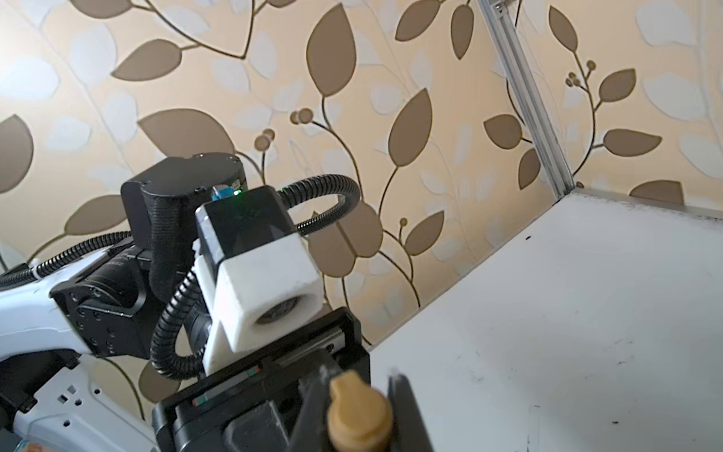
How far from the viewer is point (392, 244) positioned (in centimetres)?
79.5

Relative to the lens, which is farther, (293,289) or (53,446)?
(53,446)

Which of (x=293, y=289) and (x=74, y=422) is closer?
(x=293, y=289)

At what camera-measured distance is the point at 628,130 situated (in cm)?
65.4

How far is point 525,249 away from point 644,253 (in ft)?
0.623

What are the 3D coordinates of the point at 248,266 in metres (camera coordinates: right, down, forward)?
(-0.038, 0.012, 0.131)

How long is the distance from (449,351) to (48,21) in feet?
2.575

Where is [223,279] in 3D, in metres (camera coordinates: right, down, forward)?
(-0.046, 0.016, 0.130)

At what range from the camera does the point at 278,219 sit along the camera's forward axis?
14.3 cm

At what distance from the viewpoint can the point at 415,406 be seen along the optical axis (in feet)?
0.256

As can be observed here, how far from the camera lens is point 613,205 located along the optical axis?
71.3 centimetres

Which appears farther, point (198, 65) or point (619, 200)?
point (619, 200)

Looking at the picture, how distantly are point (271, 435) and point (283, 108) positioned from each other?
59.1 centimetres

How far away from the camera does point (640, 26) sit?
20.96 inches

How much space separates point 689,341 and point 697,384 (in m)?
0.053

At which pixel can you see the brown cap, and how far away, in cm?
(359,416), 8.0 cm

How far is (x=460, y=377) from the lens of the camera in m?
0.585

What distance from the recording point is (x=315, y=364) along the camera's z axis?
7.45 inches
